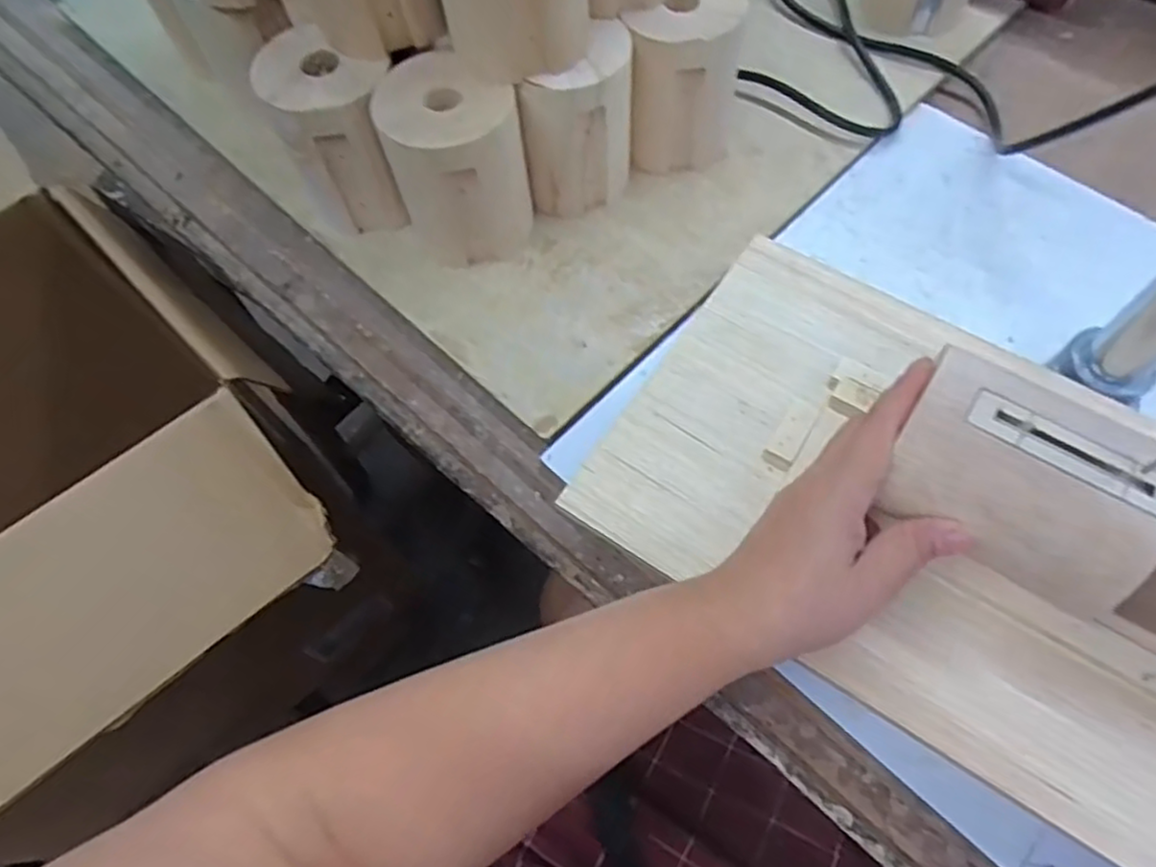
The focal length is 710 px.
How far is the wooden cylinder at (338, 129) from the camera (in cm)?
45.1
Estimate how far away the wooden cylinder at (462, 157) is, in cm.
43.9
